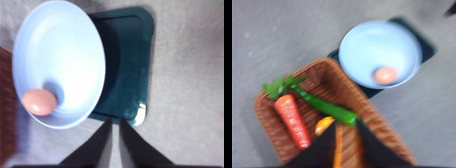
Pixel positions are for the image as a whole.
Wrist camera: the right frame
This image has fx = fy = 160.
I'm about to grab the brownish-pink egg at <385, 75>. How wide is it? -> 5.4 cm
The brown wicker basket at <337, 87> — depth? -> 37.9 cm
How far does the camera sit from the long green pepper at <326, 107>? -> 35.1 cm
